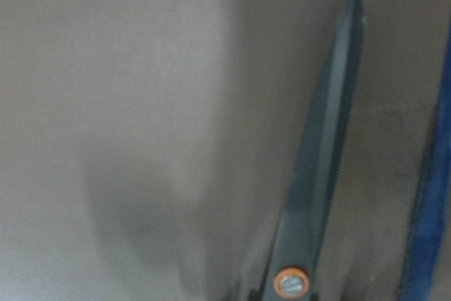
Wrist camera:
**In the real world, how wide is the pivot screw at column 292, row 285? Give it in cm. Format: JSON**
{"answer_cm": 1.0}

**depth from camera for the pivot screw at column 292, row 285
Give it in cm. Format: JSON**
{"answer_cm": 13.5}

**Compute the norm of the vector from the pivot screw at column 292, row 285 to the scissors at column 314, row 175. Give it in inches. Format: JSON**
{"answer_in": 1.4}

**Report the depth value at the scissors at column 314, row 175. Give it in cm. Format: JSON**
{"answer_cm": 12.3}

